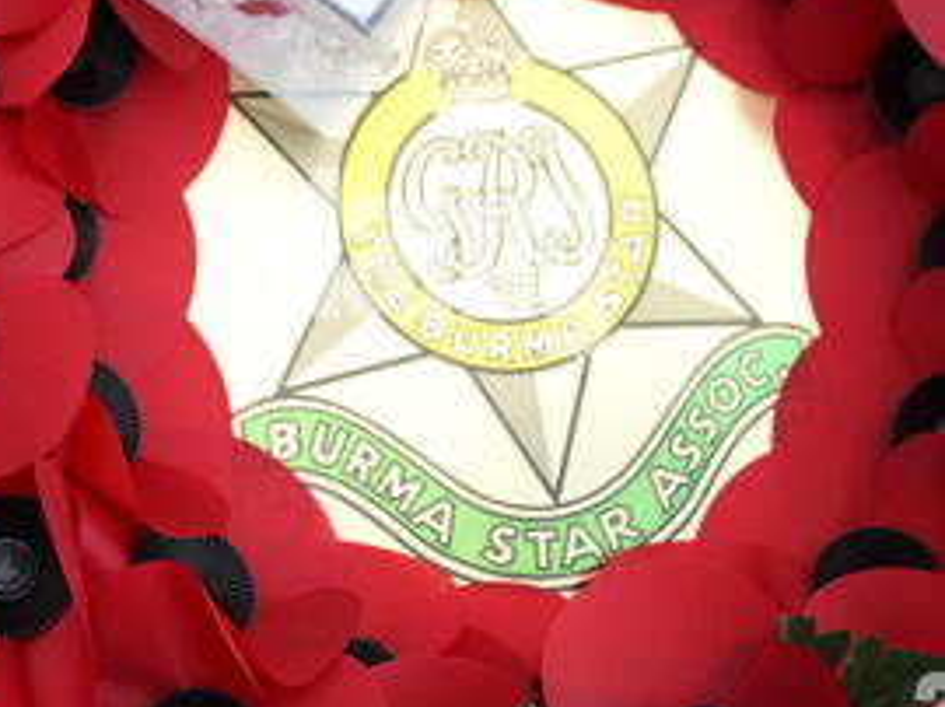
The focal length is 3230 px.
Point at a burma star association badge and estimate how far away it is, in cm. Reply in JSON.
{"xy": [509, 285], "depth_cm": 78.7}
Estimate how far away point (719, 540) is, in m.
0.77
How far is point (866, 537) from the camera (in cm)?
75.9
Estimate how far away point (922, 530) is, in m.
0.76
